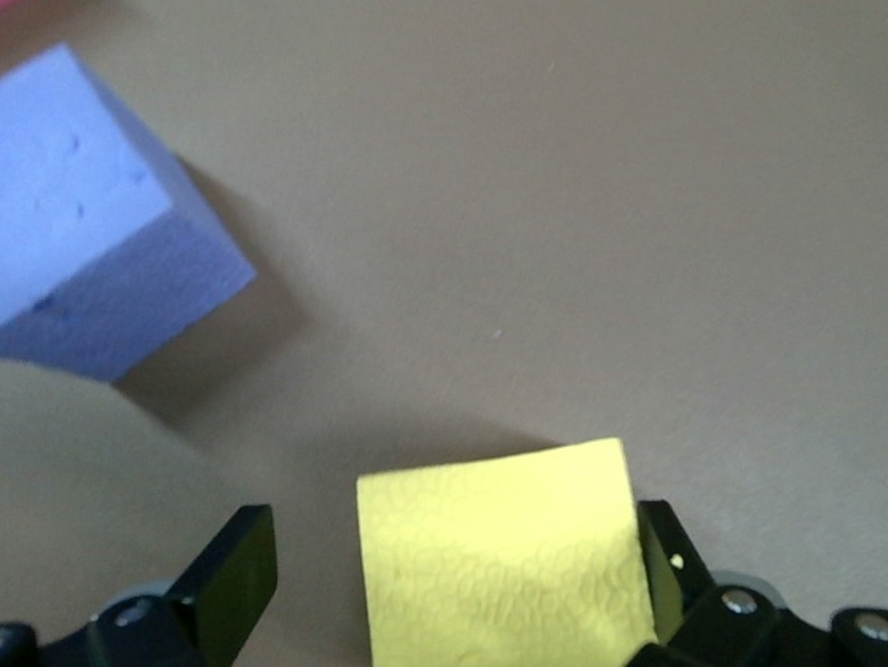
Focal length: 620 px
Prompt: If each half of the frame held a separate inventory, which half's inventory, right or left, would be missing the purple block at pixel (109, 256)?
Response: Right

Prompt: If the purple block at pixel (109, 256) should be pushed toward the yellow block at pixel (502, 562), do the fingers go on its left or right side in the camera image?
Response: Left

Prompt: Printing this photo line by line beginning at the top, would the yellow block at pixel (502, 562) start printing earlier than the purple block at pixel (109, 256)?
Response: No

